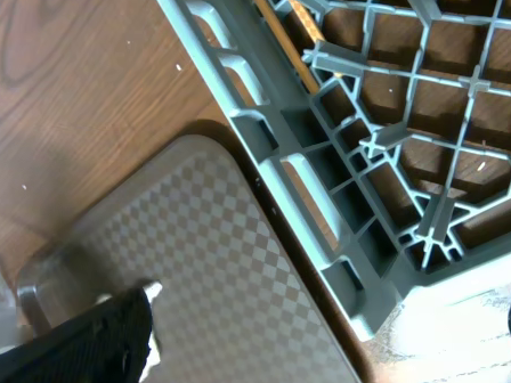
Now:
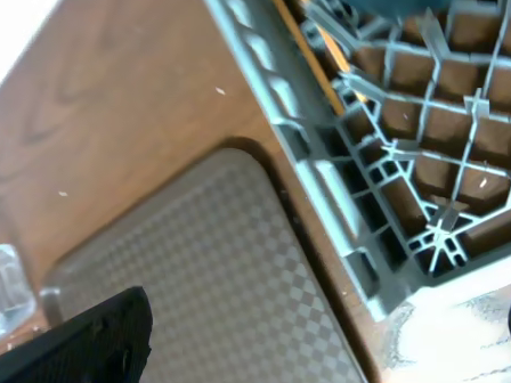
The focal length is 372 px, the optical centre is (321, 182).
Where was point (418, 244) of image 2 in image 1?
[408, 238]
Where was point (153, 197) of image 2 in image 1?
[119, 189]
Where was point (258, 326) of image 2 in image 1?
[243, 321]
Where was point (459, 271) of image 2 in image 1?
[455, 268]
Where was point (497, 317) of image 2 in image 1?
[499, 310]
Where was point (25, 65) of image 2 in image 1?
out of view
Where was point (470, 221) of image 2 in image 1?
[467, 212]
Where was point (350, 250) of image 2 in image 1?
[328, 263]
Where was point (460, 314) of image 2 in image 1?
[458, 310]
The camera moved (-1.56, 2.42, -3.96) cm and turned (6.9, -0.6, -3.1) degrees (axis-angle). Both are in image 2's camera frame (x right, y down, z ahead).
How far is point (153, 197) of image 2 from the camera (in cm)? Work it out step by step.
Same point in image 1: (119, 189)
Lens distortion: small
With the camera's turn undone = (119, 189) rotated by (-6.9, 0.6, 3.1) degrees = (121, 223)
Disparity in x = 121 − 153 = -32 px
Pixels from centre = 121 − 321 = -200 px
Depth = (focal length × move right − pixels from centre × move ahead) / disparity = (372 × (-1.56) − (-200) × (-3.96)) / (-32) = (-580.32 − 792) / (-32) = -1372.32 / (-32) = 42.9 cm
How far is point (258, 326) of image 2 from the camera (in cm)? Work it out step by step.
Same point in image 1: (243, 321)
Lens distortion: small
With the camera's turn undone = (243, 321) rotated by (-6.9, 0.6, 3.1) degrees = (234, 370)
Disparity in y = 370 − 326 = 44 px
Pixels from centre = 370 − 182 = 188 px
Depth = (focal length × move down − pixels from centre × move ahead) / disparity = (372 × 2.42 − 188 × (-3.96)) / 44 = (900.24 − (-744.48)) / 44 = 1644.72 / 44 = 37.4 cm
